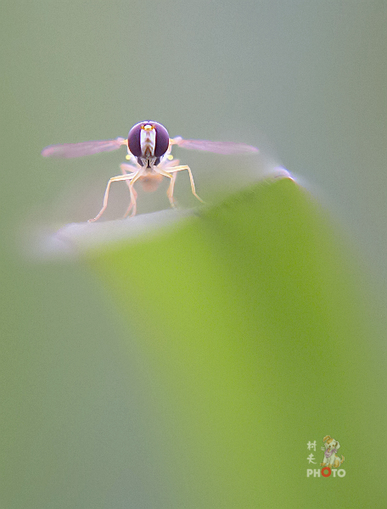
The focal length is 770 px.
<question>How far away does point (243, 239) sit from the point where this was shot?
A. 43 millimeters
B. 15 millimeters
C. 26 millimeters</question>
<answer>C</answer>
<question>please estimate depth for the insect near (145, 158)
A. 12 millimeters
B. 24 millimeters
C. 45 millimeters</question>
<answer>C</answer>
<question>What is the range offset of point (359, 81) behind point (322, 252)?
A. 25 millimeters
B. 50 millimeters
C. 6 millimeters
D. 13 millimeters</question>
<answer>A</answer>
